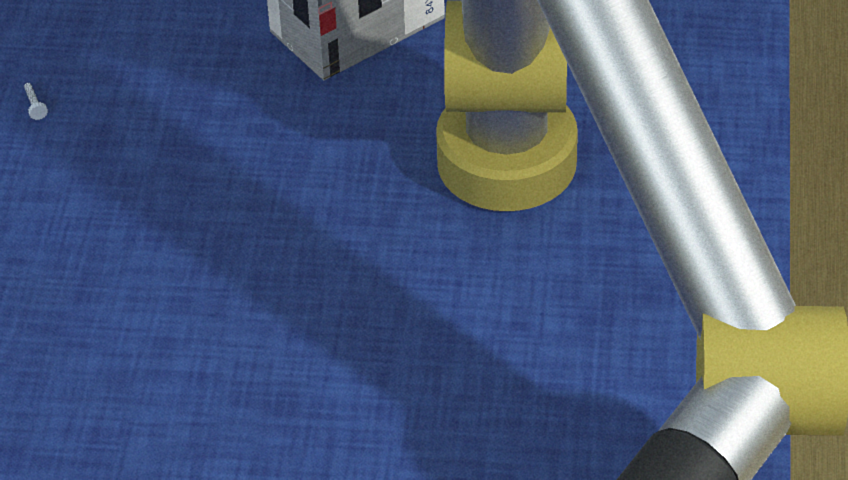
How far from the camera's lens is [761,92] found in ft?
5.213

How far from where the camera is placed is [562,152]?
4.945 feet

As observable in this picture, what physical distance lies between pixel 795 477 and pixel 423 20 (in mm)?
765

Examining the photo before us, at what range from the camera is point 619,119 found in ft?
4.088

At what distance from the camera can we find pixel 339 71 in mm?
1612

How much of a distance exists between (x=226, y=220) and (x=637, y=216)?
254mm

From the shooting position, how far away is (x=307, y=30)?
1592 millimetres

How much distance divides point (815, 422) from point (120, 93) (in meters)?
0.573

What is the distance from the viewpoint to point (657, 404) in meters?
1.410

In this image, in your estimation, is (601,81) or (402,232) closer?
(601,81)

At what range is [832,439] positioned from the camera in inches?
88.54

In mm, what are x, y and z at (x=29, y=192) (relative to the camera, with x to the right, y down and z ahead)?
(-248, -30, 1544)

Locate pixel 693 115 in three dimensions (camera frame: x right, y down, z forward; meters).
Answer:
(0.137, -0.063, 1.249)

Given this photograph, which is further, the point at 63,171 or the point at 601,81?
the point at 63,171

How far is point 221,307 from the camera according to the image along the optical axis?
4.827ft

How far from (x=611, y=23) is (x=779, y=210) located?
313 millimetres
